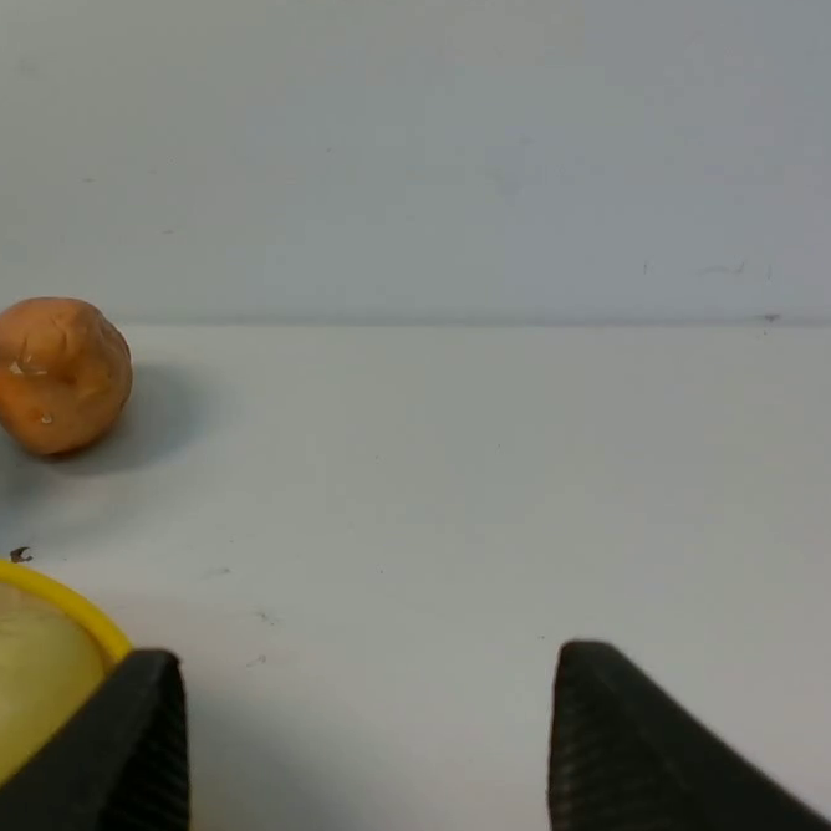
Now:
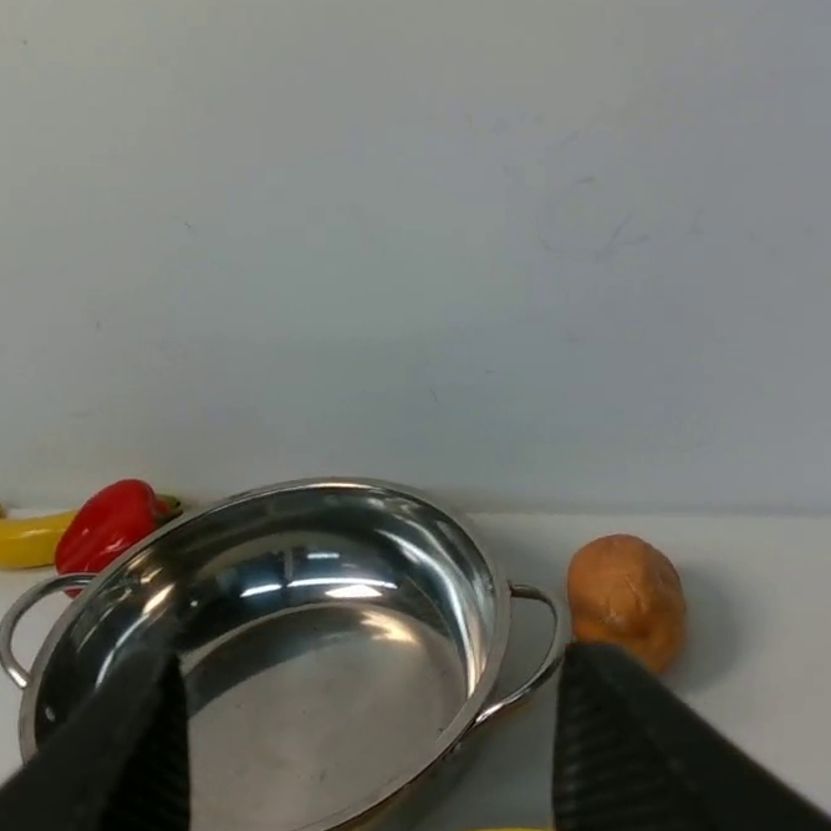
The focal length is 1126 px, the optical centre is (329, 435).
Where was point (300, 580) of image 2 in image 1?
out of view
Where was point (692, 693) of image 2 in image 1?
[128, 473]
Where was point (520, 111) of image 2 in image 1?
out of view
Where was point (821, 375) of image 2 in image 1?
[300, 134]
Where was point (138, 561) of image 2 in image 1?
out of view
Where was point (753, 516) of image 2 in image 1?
[227, 326]
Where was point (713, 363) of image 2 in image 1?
[183, 112]
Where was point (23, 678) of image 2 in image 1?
out of view
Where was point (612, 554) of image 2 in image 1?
[40, 299]
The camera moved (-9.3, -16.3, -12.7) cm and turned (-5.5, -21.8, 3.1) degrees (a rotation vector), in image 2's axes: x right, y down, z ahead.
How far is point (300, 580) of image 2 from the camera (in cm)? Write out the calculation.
In image 1: out of view, so can't triangulate
Depth ≈ 69.1 cm
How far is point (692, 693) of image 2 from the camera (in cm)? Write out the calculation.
In image 1: (128, 473)
Lens distortion: small
Without the rotation = (128, 473) rotated by (5.5, 21.8, -3.1) degrees = (561, 363)
Parallax in y = 363 - 693 = -330 px
Pixels from centre = 363 - 435 = -72 px
Depth = (focal length × move down - pixels from centre × move ahead) / parallax = (1126 × (-16.3) - (-72) × (-12.7)) / (-330) = (-18353.8 - 914.4) / (-330) = -19268.2 / (-330) = 58.4 cm
